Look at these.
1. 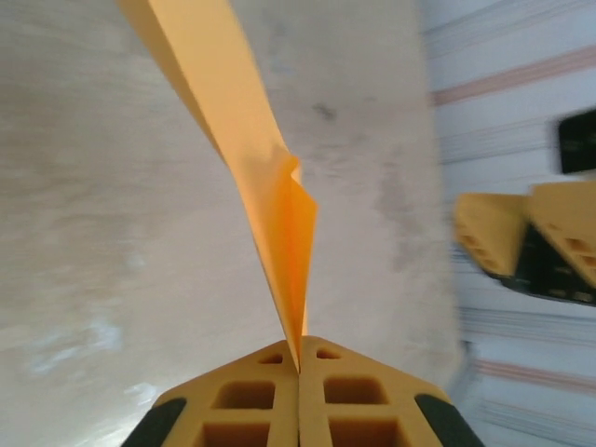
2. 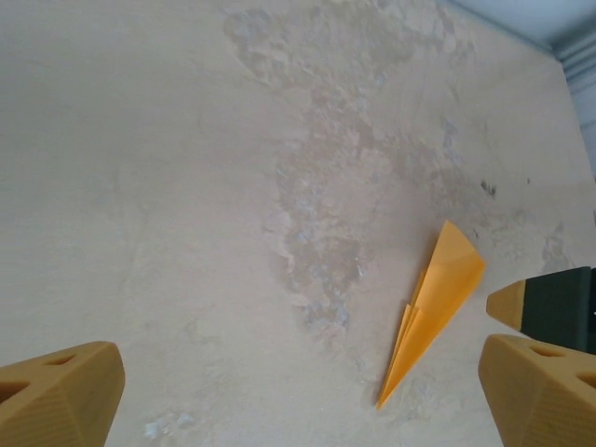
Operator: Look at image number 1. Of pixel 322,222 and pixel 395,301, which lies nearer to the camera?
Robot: Pixel 322,222 is closer.
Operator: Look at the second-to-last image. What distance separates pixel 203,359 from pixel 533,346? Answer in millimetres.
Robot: Estimated: 640mm.
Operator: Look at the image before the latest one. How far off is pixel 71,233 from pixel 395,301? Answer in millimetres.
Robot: My estimate is 384mm.
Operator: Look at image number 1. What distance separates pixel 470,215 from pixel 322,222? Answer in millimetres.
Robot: I get 152mm.
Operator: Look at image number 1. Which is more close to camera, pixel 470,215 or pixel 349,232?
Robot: Pixel 470,215 is closer to the camera.
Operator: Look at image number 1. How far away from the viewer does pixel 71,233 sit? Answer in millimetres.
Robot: 189mm from the camera.
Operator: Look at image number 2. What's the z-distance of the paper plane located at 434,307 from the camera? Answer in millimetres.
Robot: Somewhere near 348mm.
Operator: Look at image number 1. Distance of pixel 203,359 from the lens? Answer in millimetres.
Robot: The depth is 246mm.
